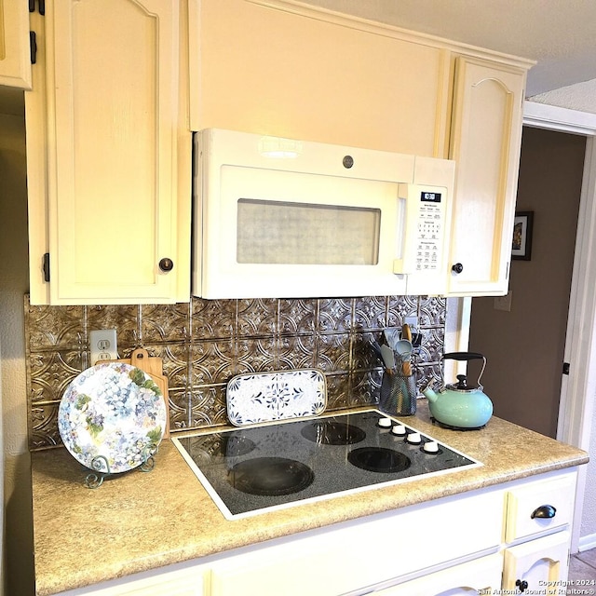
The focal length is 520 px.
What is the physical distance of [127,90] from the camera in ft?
4.03

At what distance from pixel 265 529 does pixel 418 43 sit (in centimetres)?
139

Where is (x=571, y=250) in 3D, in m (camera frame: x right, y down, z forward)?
(1.47, -0.25, 2.80)

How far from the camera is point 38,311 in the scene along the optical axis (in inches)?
56.4

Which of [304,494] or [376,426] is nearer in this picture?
[304,494]

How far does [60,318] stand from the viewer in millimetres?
1460

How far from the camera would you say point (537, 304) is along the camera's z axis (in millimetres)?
3025

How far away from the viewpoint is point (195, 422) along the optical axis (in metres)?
1.66

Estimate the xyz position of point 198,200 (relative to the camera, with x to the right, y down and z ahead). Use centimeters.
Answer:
(-25, -24, 129)

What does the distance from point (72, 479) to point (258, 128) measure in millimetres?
1017

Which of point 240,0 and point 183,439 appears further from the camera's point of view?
point 183,439

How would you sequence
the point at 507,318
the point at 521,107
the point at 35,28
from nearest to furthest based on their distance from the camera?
the point at 35,28
the point at 521,107
the point at 507,318

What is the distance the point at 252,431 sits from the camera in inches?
65.6

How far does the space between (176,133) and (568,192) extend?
236 centimetres

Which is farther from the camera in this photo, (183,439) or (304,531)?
(183,439)

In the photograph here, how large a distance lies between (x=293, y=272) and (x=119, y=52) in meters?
0.67

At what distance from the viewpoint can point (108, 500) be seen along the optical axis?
3.95 feet

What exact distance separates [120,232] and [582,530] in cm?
269

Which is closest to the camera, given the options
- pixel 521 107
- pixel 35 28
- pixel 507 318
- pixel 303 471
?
pixel 35 28

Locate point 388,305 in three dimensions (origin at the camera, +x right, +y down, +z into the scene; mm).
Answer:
(340, 30, 1947)

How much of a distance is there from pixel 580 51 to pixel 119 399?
5.69 ft

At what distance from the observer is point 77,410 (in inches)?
52.4

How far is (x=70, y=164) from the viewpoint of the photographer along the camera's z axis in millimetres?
1183
